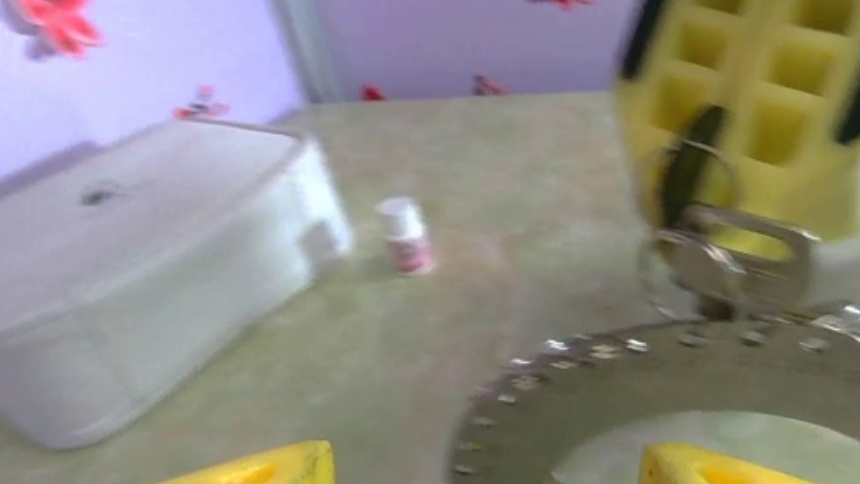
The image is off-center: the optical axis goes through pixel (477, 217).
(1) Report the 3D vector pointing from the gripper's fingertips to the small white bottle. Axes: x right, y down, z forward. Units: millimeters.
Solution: (-50, -23, 371)
